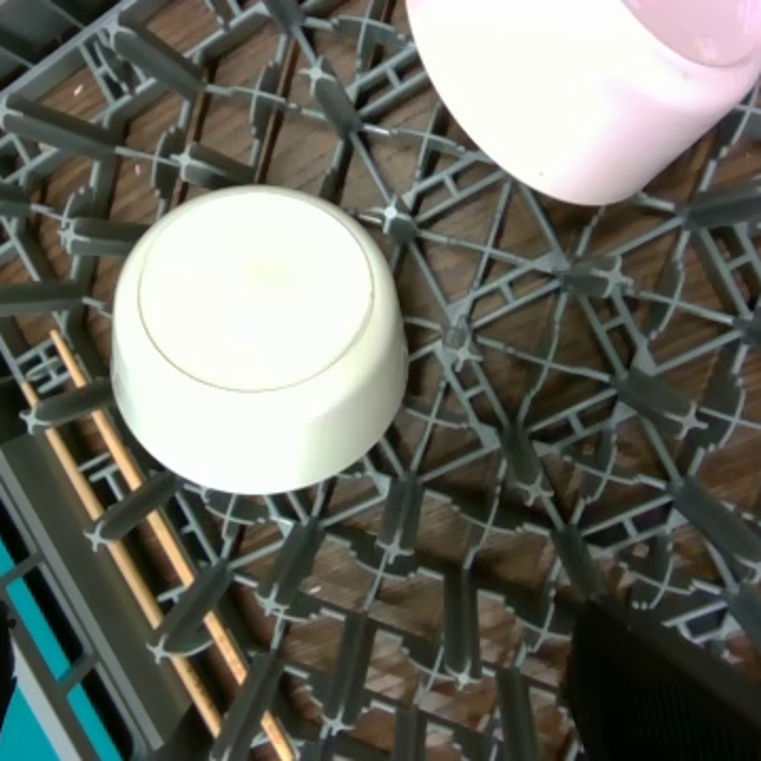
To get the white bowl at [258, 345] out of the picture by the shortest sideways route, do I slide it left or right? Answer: left
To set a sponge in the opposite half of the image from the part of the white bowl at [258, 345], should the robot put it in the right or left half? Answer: right
